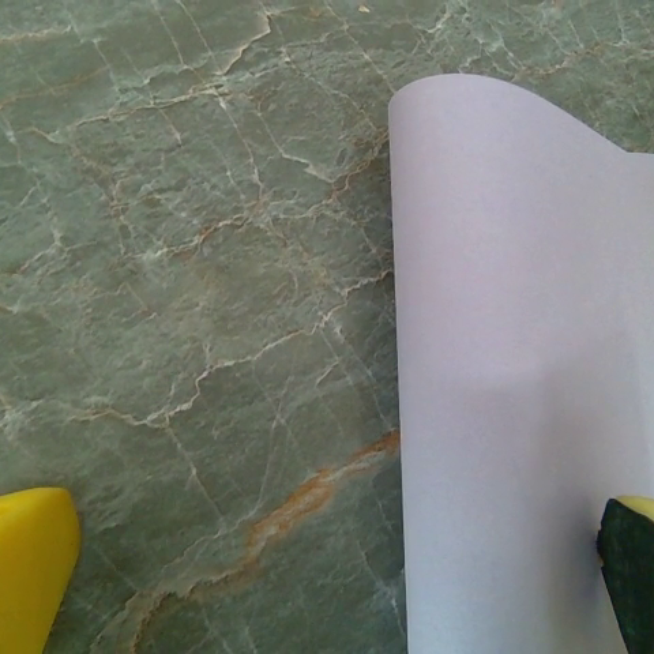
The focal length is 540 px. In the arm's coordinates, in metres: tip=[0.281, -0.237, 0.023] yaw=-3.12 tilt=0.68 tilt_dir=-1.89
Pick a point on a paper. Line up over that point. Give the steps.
Paper: at (570, 380)
Spot straight below the gripper: (317, 515)
Error right in the image ≈ 0.044 m
Error up in the image ≈ 0.024 m
Image right, in the arm's axes = (cos(yaw), sin(yaw)) = (cos(-3.12), sin(-3.12)) = (-1.000, -0.022)
Image up, in the arm's axes = (-sin(yaw), cos(yaw)) = (0.022, -1.000)
Move = error right · image right + error up · image up = 0.044 · (-1.000, -0.022) + 0.024 · (0.022, -1.000) = (-0.043, -0.025) m
Target = tip + move = (0.281, -0.237) + (-0.043, -0.025) = (0.238, -0.262) m
Distance to move = √((-0.043)² + (-0.025)²) = 0.050 m
Lined up to begin with (within 0.02 m)? 0.050 ≥ 0.02, so no
